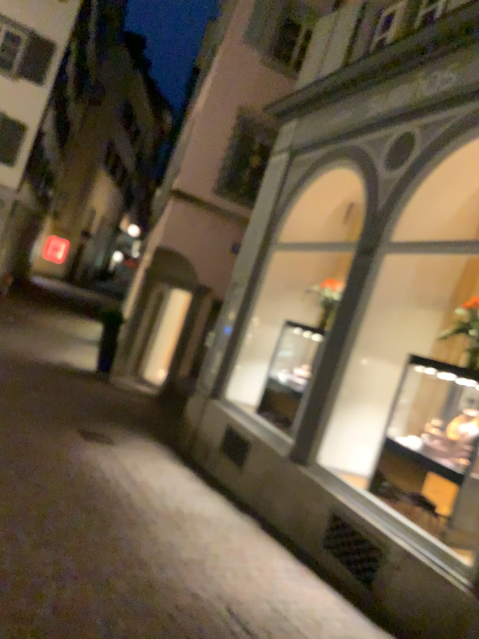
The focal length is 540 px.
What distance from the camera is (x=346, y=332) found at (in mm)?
4828

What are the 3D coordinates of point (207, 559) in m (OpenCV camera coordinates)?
(-0.21, 1.63, 3.59)

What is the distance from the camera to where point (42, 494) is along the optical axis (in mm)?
3863

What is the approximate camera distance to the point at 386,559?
3.51m

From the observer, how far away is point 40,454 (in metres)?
4.68

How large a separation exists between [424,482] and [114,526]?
7.76ft

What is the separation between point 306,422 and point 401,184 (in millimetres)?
2238

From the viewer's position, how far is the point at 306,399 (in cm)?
497

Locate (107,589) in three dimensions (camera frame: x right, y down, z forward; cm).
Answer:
(-68, 142, 278)

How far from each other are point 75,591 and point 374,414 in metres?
3.04

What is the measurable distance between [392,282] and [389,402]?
3.56 feet

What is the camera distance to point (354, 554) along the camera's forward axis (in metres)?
3.79

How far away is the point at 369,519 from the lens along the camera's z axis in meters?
3.82

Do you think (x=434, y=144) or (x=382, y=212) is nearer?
(x=434, y=144)

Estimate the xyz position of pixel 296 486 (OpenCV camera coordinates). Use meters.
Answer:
(0.50, 1.50, 4.67)

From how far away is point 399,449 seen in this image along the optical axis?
164 inches

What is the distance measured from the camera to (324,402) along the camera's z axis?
15.6 feet

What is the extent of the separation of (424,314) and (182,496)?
2.72 meters

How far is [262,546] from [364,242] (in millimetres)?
2719
